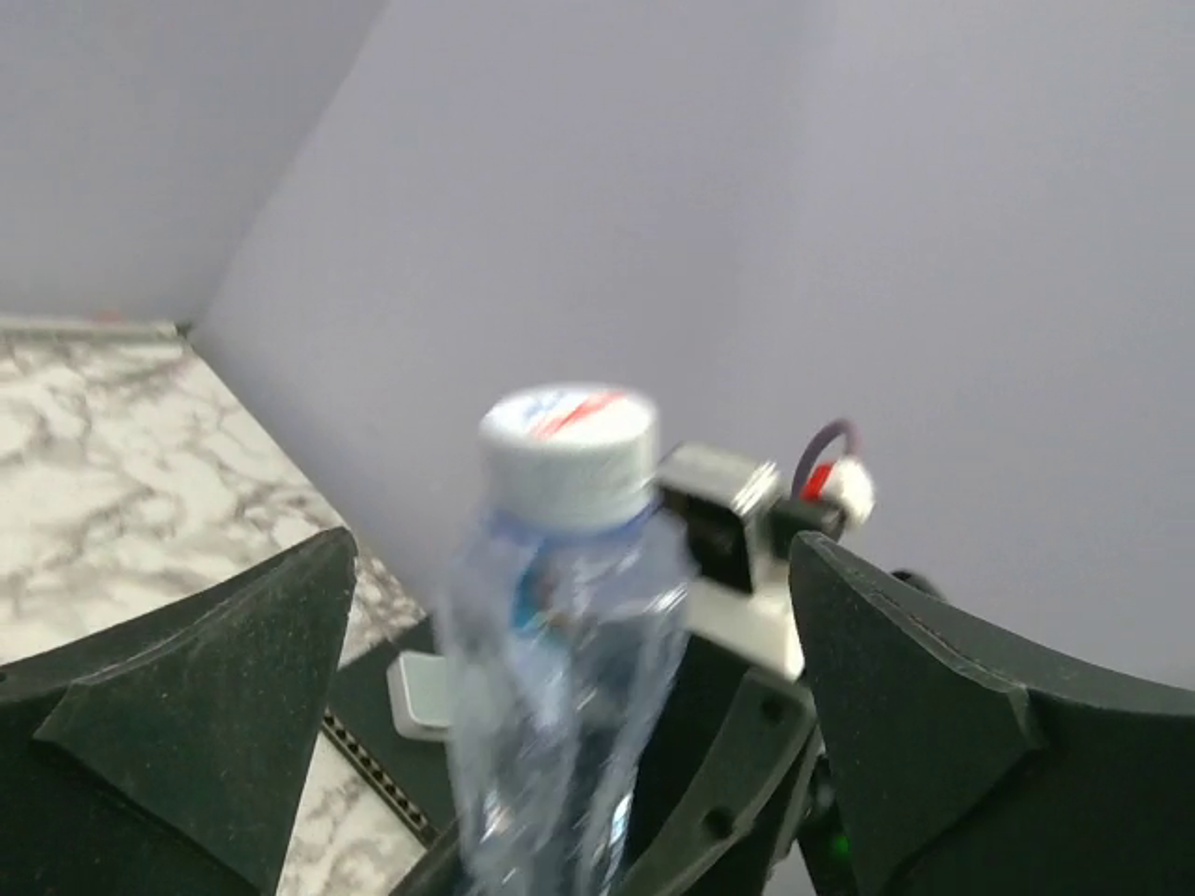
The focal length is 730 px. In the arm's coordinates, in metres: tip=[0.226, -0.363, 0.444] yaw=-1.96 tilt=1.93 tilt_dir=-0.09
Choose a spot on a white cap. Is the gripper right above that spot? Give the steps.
White cap: at (566, 448)
Spot straight below the gripper: (570, 549)
Offset right in the picture ≈ -0.015 m
Offset up in the picture ≈ -0.007 m, after correcting for the viewing angle (in raw pixels, the point is above the landing spot)
Picture right, in the arm's axes = (cos(yaw), sin(yaw)) = (cos(-1.96), sin(-1.96)) = (-0.379, -0.925)
Picture up, in the arm's axes = (-sin(yaw), cos(yaw)) = (0.925, -0.379)
Move = offset right × picture right + offset up × picture up = -0.015 × (-0.379, -0.925) + (-0.007) × (0.925, -0.379) = (-0.001, 0.017) m
Goal = tip + move = (0.226, -0.363) + (-0.001, 0.017) = (0.225, -0.346) m
Length of the move = √((-0.001)² + 0.017²) = 0.017 m
Lined up (within 0.02 m)? 0.017 < 0.02, so yes
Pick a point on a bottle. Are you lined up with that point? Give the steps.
Bottle: at (557, 616)
Spot straight below the gripper: (570, 549)
Offset right in the picture ≈ 0.001 m
Offset up in the picture ≈ -0.017 m
Picture right, in the arm's axes = (cos(yaw), sin(yaw)) = (cos(-1.96), sin(-1.96)) = (-0.379, -0.925)
Picture up, in the arm's axes = (-sin(yaw), cos(yaw)) = (0.925, -0.379)
Move = offset right × picture right + offset up × picture up = 0.001 × (-0.379, -0.925) + (-0.017) × (0.925, -0.379) = (-0.016, 0.006) m
Goal = tip + move = (0.226, -0.363) + (-0.016, 0.006) = (0.210, -0.357) m
Length of the move = √((-0.016)² + 0.006²) = 0.017 m
Lined up (within 0.02 m)? 0.017 < 0.02, so yes
